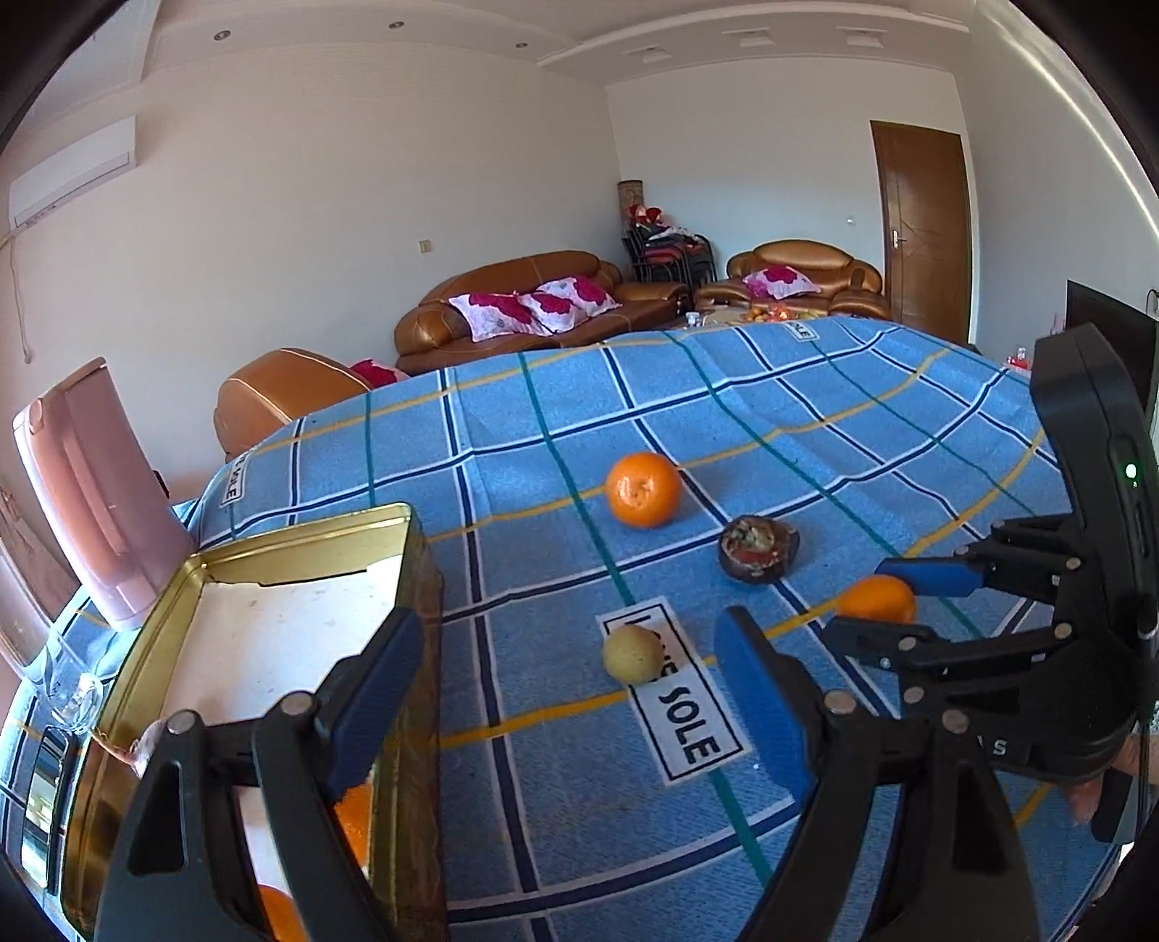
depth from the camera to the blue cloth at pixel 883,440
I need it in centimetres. Approximately 30cm
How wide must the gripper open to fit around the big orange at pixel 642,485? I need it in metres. Approximately 0.05m
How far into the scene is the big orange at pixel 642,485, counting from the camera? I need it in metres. Approximately 0.25m
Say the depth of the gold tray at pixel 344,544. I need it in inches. Approximately 10in
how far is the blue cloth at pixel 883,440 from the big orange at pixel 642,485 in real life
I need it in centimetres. Approximately 23cm
